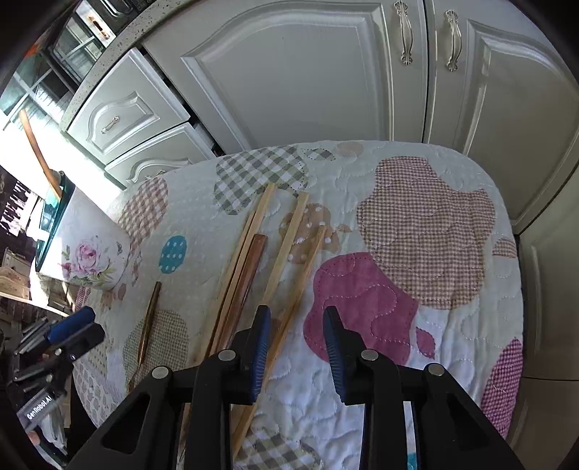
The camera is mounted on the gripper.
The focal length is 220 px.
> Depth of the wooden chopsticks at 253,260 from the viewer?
0.170 metres or so.
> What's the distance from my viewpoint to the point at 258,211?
0.186 metres or so.
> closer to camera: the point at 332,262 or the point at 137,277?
I'd say the point at 332,262.
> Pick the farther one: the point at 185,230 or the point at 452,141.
The point at 452,141 sits farther back.
